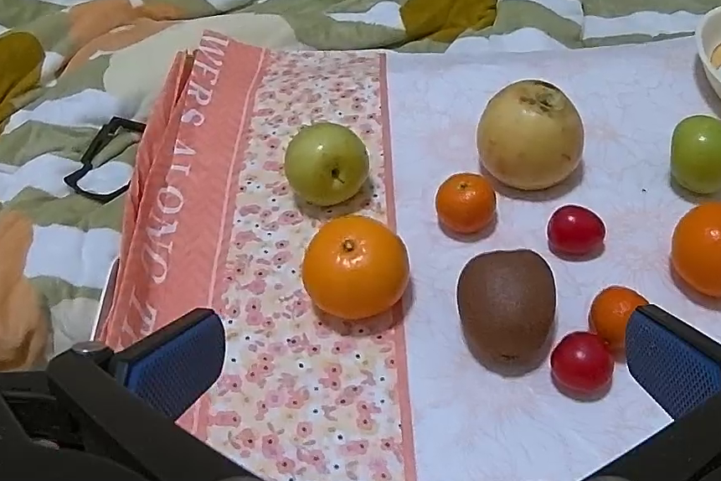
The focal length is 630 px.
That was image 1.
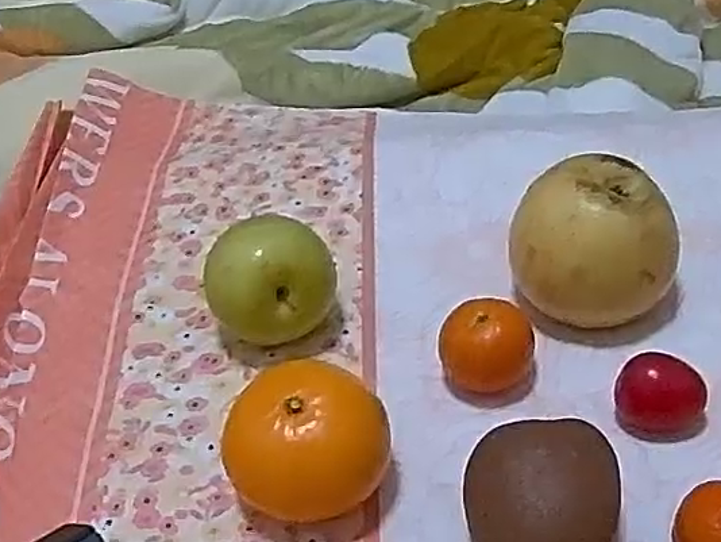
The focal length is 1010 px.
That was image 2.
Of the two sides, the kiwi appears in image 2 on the right.
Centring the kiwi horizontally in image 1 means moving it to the left.
